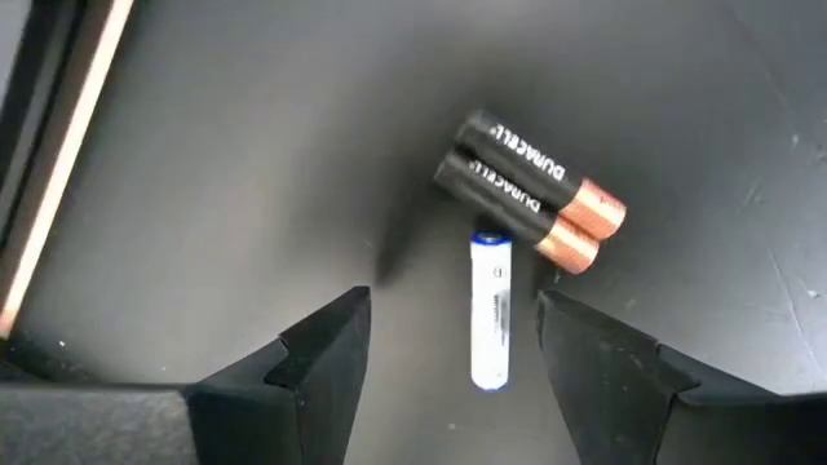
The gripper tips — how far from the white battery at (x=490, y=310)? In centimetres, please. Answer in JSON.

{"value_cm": 0.9}

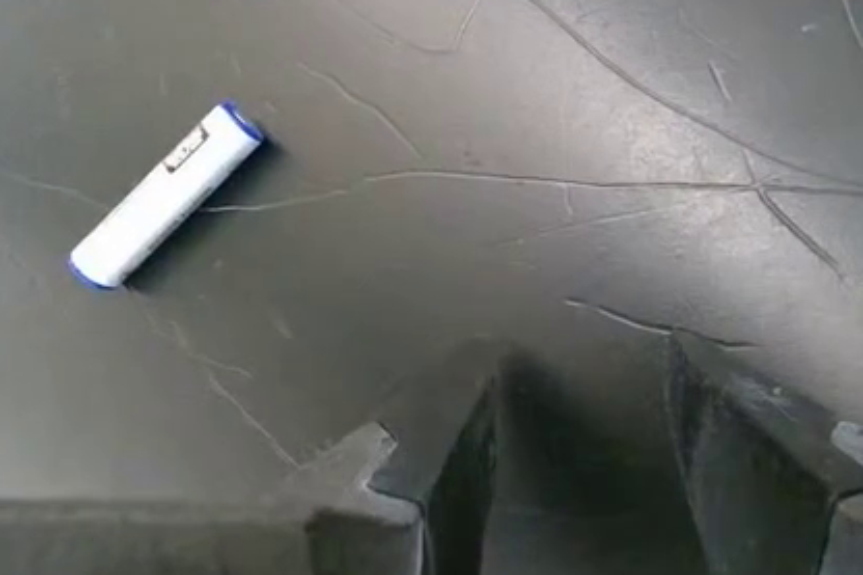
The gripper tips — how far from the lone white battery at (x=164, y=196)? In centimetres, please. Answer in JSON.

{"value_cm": 8.3}

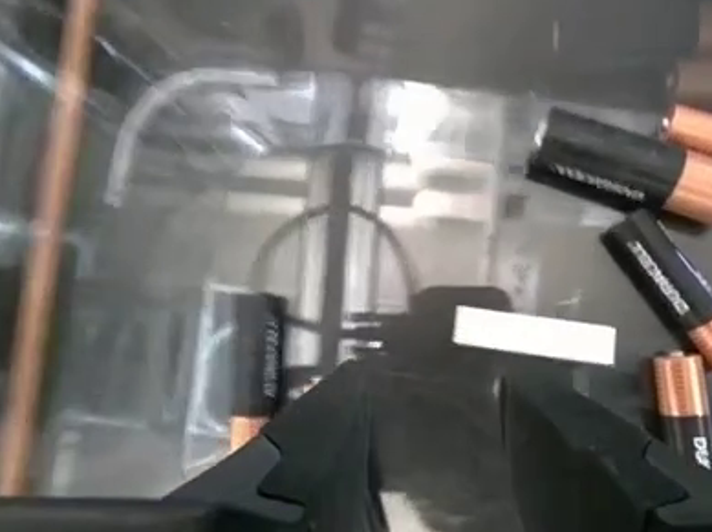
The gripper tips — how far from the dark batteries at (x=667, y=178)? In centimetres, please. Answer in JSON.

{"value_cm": 7.5}

